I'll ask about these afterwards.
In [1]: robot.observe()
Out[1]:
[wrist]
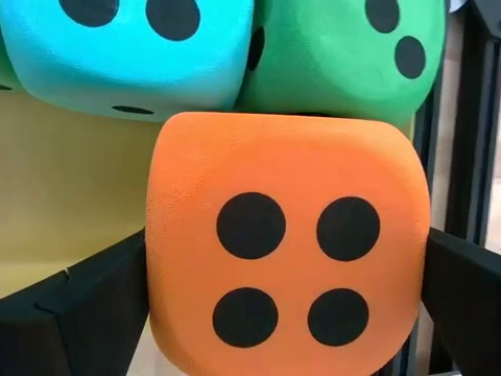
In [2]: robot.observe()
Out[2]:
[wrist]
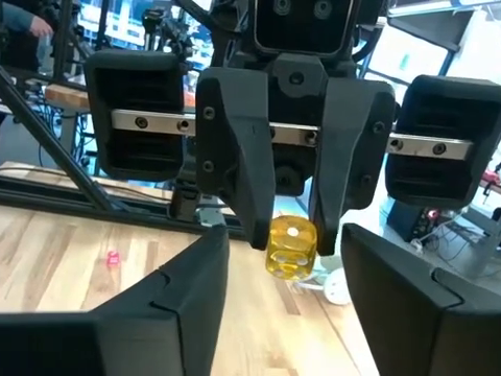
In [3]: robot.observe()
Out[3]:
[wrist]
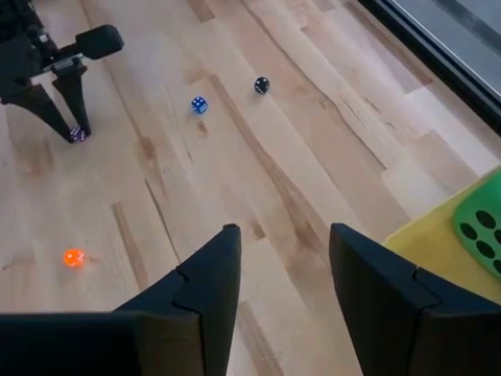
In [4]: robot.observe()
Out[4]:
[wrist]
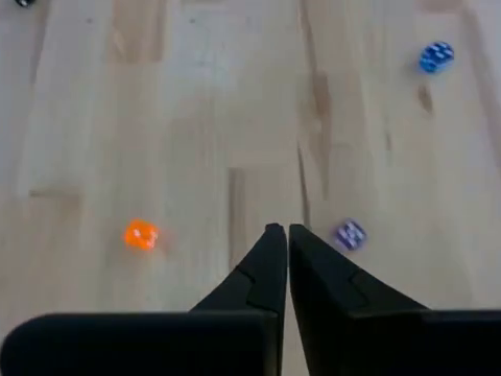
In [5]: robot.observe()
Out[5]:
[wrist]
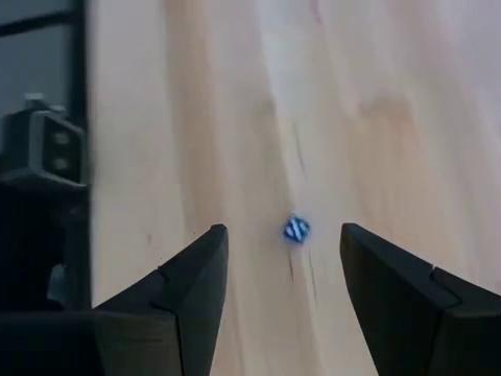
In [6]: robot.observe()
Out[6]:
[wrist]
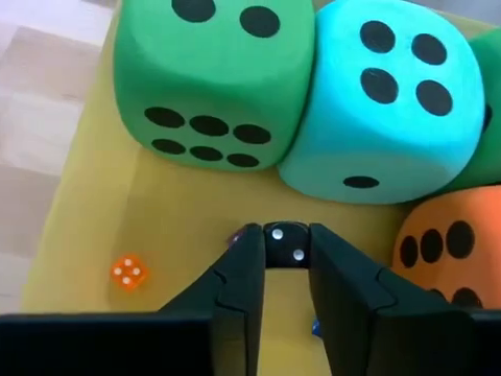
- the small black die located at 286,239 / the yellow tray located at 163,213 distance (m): 0.11
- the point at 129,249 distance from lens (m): 0.18
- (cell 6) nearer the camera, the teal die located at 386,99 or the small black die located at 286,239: small black die
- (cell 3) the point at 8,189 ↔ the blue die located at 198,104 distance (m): 0.24
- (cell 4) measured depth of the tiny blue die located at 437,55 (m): 0.21
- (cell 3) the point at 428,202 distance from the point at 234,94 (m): 0.25
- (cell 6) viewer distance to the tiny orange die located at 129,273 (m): 0.17
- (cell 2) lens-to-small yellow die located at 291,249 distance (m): 0.09
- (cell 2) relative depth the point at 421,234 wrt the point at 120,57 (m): 3.31
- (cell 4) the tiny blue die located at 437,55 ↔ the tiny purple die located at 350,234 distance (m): 0.13
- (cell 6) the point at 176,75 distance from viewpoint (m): 0.13
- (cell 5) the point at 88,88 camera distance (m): 0.27
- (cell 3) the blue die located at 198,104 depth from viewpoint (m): 0.40
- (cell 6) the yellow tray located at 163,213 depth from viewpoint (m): 0.19
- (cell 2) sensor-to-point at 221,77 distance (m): 0.13
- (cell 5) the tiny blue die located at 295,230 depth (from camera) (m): 0.21
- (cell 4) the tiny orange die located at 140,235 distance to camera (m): 0.19
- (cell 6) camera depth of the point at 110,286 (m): 0.17
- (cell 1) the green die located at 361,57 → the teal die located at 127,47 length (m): 0.08
